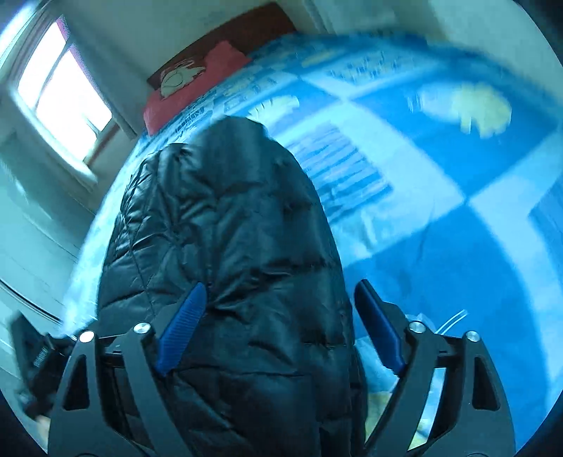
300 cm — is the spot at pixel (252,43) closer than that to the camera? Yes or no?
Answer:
yes
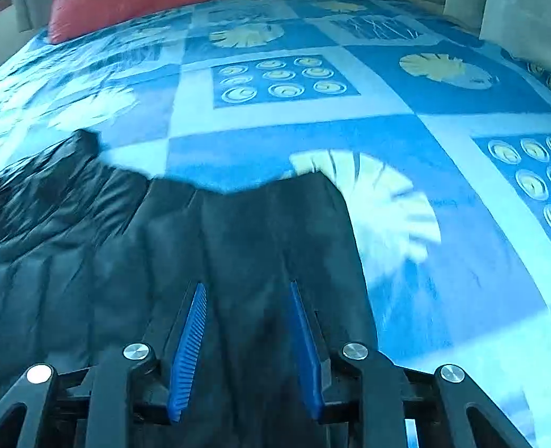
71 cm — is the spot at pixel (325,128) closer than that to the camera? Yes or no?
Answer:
yes
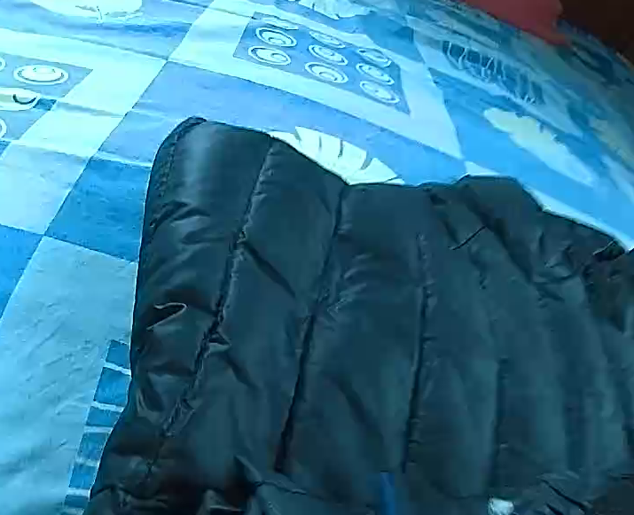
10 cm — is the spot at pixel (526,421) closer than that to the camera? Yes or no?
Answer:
no
